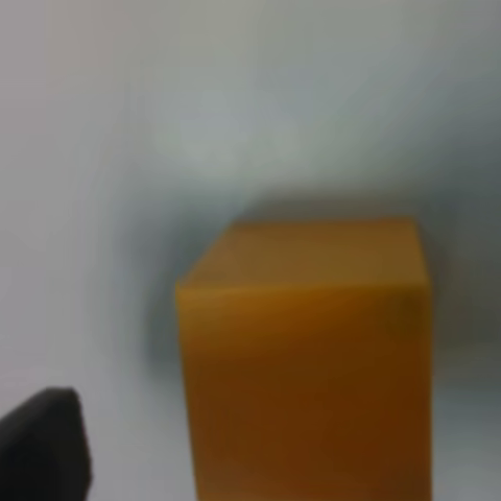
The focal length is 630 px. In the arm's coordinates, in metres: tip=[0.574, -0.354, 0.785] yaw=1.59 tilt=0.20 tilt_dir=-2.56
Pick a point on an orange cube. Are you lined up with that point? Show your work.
Orange cube: at (308, 356)
Going straight down, the gripper lands at: (328, 409)
Offset right in the picture ≈ -0.002 m
Offset up in the picture ≈ 0.019 m
Picture right, in the arm's axes = (cos(yaw), sin(yaw)) = (cos(1.59), sin(1.59)) = (-0.019, 1.000)
Picture up, in the arm's axes = (-sin(yaw), cos(yaw)) = (-1.000, -0.019)
Move = offset right * picture right + offset up * picture up = -0.002 * (-0.019, 1.000) + 0.019 * (-1.000, -0.019) = (-0.019, -0.002) m
Goal = tip + move = (0.574, -0.354) + (-0.019, -0.002) = (0.555, -0.356) m
Distance to move = sqrt((-0.019)^2 + (-0.002)^2) = 0.019 m
Lined up (within 0.02 m)? 0.019 < 0.02, so yes
